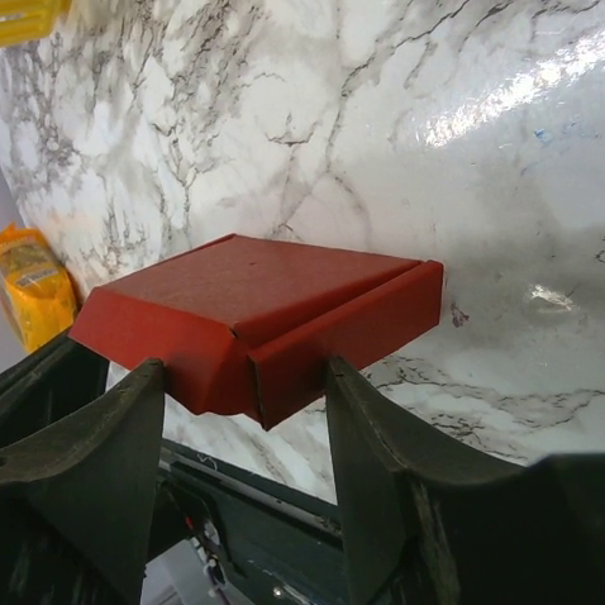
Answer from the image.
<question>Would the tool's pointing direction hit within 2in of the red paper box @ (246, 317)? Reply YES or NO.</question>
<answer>YES</answer>
